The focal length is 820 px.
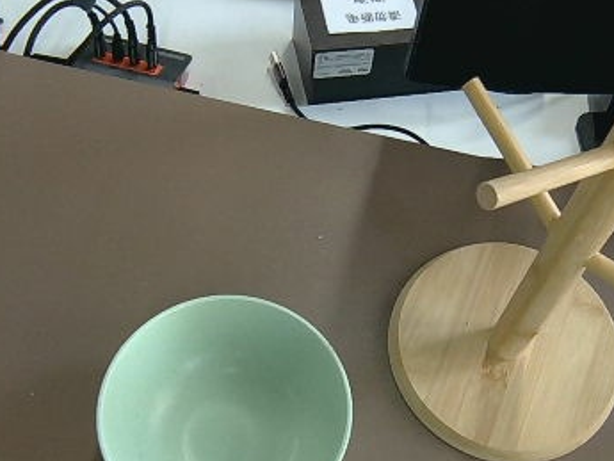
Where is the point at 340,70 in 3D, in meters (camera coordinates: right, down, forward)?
(0.029, -0.136, 0.719)

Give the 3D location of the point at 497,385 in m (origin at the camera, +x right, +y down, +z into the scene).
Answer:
(0.117, 0.095, 0.497)

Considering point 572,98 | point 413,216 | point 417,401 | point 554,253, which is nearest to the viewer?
point 554,253

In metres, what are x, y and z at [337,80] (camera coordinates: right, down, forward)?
(0.027, -0.129, 0.729)

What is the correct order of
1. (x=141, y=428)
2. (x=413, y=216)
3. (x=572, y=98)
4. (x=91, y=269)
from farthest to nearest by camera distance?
1. (x=572, y=98)
2. (x=413, y=216)
3. (x=91, y=269)
4. (x=141, y=428)

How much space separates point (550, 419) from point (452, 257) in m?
0.12

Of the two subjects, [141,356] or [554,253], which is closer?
[554,253]

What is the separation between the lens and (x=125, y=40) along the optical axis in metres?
0.72

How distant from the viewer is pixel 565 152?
744mm

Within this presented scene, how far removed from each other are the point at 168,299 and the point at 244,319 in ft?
0.26

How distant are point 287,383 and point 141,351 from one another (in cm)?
8.4

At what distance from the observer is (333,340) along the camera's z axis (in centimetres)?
52.0

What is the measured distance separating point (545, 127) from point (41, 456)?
51.7 cm

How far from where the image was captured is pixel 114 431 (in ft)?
1.42

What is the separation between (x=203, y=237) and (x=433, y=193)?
0.16 metres

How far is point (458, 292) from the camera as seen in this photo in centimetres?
52.9

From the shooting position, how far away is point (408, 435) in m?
0.49

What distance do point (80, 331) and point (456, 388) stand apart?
0.23 meters

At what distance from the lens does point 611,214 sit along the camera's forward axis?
1.188ft

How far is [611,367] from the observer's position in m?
0.51

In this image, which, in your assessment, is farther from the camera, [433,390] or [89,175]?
[89,175]

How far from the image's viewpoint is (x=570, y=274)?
40.8 cm

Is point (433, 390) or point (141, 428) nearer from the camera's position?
point (141, 428)
